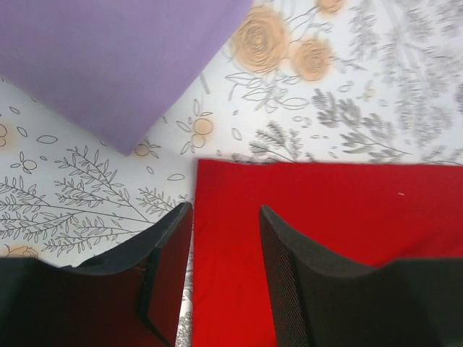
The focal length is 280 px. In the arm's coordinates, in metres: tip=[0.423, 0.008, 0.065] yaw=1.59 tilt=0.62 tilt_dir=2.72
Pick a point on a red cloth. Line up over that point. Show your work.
Red cloth: at (377, 215)
Going straight down, the gripper lands at: (201, 178)
Gap right in the picture ≈ 0.160 m
Gap up in the picture ≈ -0.049 m
Picture right, in the arm's axes = (cos(yaw), sin(yaw)) = (cos(1.59), sin(1.59)) = (-0.019, 1.000)
Picture up, in the arm's axes = (-sin(yaw), cos(yaw)) = (-1.000, -0.019)
Move = gap right * picture right + gap up * picture up = 0.160 * (-0.019, 1.000) + (-0.049) * (-1.000, -0.019) = (0.046, 0.161) m
Target = tip + move = (0.423, 0.008) + (0.046, 0.161) = (0.469, 0.169) m
Length of the move = sqrt(0.046^2 + 0.161^2) = 0.167 m
Lined up to begin with (within 0.02 m)? 0.167 >= 0.02, so no
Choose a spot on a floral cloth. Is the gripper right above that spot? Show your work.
Floral cloth: at (336, 81)
Going straight down, the gripper lands at: (201, 178)
Gap right in the picture ≈ 0.100 m
Gap up in the picture ≈ 0.065 m
Picture right, in the arm's axes = (cos(yaw), sin(yaw)) = (cos(1.59), sin(1.59)) = (-0.019, 1.000)
Picture up, in the arm's axes = (-sin(yaw), cos(yaw)) = (-1.000, -0.019)
Move = gap right * picture right + gap up * picture up = 0.100 * (-0.019, 1.000) + 0.065 * (-1.000, -0.019) = (-0.067, 0.099) m
Target = tip + move = (0.423, 0.008) + (-0.067, 0.099) = (0.356, 0.107) m
Length of the move = sqrt((-0.067)^2 + 0.099^2) = 0.120 m
Lined up (within 0.02 m)? 0.120 >= 0.02, so no
